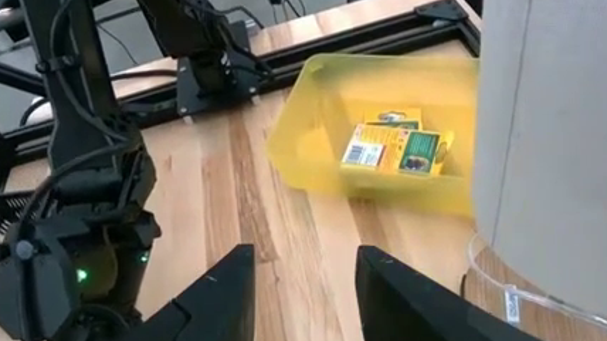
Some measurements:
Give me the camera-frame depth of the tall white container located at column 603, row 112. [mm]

170

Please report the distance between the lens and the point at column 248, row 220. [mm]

548

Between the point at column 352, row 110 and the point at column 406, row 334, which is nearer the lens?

point at column 406, row 334

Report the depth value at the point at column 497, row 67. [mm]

216

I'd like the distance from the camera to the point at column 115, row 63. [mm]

2293

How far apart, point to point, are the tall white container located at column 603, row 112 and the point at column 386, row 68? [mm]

457

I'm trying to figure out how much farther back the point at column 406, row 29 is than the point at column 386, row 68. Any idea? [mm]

113

